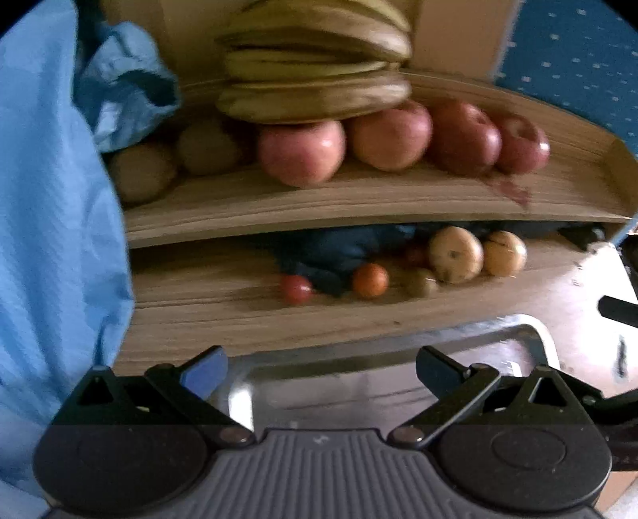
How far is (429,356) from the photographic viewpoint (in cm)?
12.5

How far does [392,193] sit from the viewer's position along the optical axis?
224 mm

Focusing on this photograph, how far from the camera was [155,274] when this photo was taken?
0.26 metres

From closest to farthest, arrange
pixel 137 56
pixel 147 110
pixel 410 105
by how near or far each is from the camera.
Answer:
pixel 137 56
pixel 147 110
pixel 410 105

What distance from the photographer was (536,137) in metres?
0.20

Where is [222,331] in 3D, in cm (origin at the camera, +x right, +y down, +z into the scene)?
(-8.3, 4.7, 23.4)

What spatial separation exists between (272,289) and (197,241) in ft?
0.31

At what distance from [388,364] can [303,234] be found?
122 millimetres

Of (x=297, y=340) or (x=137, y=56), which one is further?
(x=297, y=340)

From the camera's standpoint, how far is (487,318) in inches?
9.69

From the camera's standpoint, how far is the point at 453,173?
0.778 ft

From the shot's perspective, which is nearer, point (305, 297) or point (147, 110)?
point (147, 110)

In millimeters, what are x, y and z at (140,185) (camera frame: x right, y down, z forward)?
(-141, -70, 191)

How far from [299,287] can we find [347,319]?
0.05 meters

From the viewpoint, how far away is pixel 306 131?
178 mm

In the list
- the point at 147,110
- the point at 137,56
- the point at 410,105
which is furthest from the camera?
the point at 410,105

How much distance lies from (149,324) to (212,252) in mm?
91

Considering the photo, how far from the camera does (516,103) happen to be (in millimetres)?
223

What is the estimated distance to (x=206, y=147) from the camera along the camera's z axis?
19.8 centimetres

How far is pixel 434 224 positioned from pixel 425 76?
13.5 cm

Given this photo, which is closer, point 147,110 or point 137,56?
point 137,56

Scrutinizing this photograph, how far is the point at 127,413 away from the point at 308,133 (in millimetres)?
180

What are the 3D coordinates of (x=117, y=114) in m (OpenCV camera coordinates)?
(-0.150, -0.117, 0.153)
